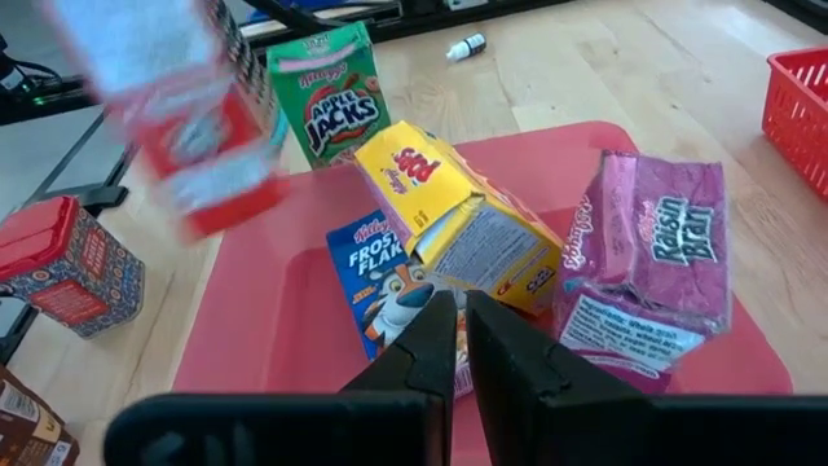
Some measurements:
From the hand's current position, the yellow box near (479, 238) is to the right.
Getting the TCP in line with the green box near (320, 65) takes 7.6 cm to the left and 6.4 cm up.
The approach depth from the fingertips to the green box near (320, 65) is about 21.1 cm.
The lateral offset of the red spice tin near (70, 271) from the gripper fingertips is 23.5 cm to the left.
Counting only the direction the gripper points, the yellow box near (479, 238) is ahead of the jaw tips by 6.5 cm.
